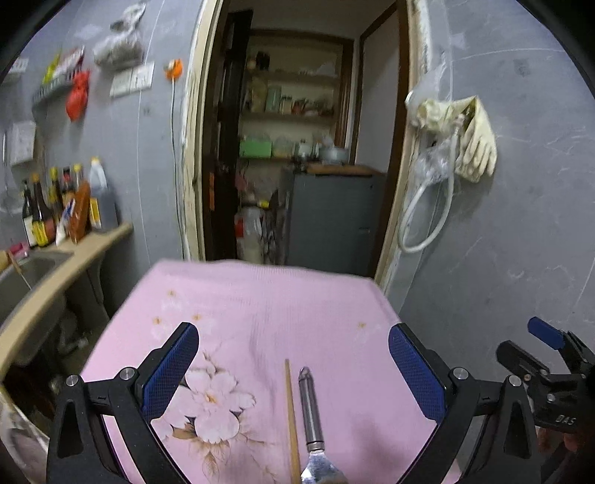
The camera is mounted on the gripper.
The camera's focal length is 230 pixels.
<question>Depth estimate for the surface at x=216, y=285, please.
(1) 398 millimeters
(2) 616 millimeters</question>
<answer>(1)</answer>
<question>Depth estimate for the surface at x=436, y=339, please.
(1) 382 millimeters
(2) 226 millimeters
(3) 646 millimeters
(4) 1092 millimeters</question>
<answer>(3)</answer>
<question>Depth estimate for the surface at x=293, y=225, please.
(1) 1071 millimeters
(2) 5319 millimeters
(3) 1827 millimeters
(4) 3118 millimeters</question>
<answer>(1)</answer>
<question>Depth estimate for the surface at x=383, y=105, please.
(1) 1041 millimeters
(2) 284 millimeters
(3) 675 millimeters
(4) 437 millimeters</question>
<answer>(1)</answer>
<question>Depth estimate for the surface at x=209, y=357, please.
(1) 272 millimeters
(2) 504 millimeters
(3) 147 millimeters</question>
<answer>(1)</answer>
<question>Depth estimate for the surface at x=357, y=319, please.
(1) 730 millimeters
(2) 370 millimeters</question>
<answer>(2)</answer>
